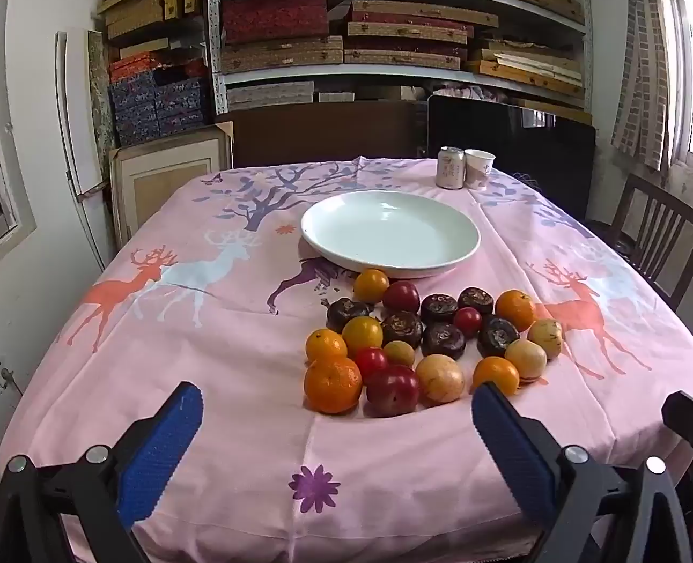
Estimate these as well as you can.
Question: How far away does point [492, 186] sit from the point where this was shot? Answer in a sentence.
Answer: The camera is separated from point [492, 186] by 0.718m.

Question: Say whether point [301, 42] sits closer to the lens than point [535, 462] does.
Answer: no

Question: Report the depth value at point [243, 235]. Answer in a sentence.
Answer: The estimated depth of point [243, 235] from the camera is 0.505m.

